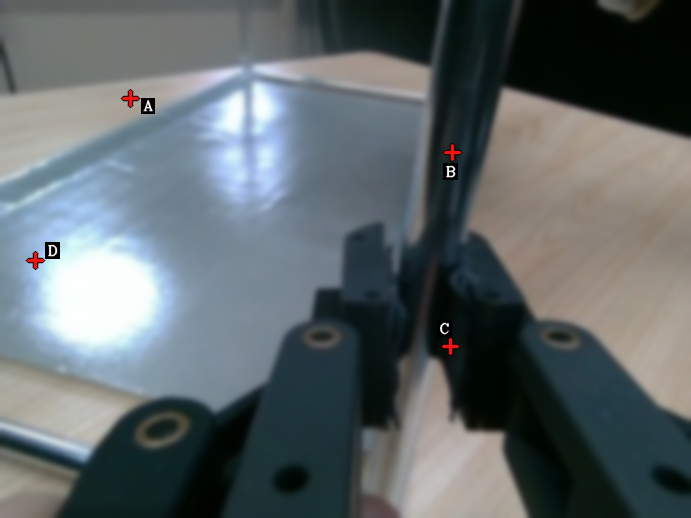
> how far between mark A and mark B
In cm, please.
Roughly 48.1 cm in a straight line.
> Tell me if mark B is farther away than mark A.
No
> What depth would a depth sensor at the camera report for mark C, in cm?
Its depth is about 8.7 cm.
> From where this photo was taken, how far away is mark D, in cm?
It's 24.5 cm away.
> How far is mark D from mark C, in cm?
~23.8 cm
